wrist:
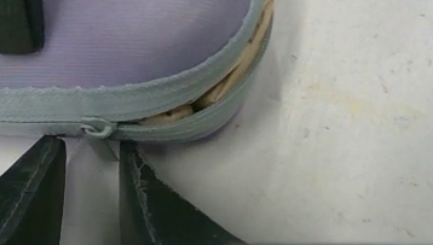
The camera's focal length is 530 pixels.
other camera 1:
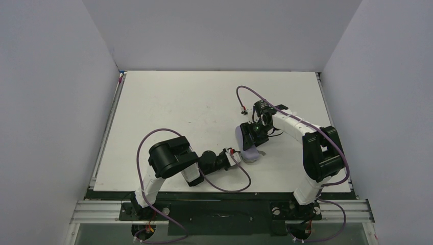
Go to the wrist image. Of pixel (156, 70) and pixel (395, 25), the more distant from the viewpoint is pixel (395, 25).
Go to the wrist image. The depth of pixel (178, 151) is 15 centimetres.
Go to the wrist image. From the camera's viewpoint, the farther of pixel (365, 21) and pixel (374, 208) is pixel (365, 21).
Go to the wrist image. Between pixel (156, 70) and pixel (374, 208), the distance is 7 centimetres.
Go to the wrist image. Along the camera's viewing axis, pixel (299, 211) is 14 centimetres out.
